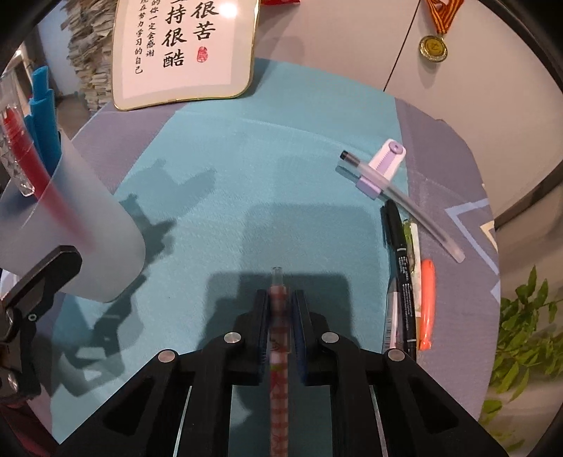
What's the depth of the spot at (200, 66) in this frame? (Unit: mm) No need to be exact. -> Approximately 171 millimeters
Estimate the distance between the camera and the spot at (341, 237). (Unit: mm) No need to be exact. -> Approximately 150 millimeters
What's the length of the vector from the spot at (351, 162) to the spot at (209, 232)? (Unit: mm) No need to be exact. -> Approximately 118 millimeters
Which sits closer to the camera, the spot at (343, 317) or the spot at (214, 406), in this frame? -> The spot at (214, 406)
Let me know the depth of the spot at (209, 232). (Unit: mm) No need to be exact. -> Approximately 143 millimeters
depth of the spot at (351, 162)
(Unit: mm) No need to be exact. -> Approximately 154 millimeters
